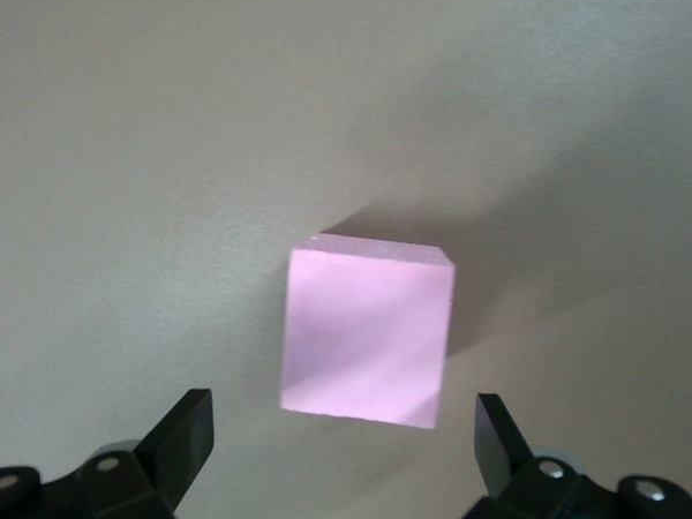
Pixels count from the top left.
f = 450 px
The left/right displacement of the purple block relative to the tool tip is 0.3 inches right.
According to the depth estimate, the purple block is 6.5 inches from the camera.
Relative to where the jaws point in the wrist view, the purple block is 1.7 inches up.
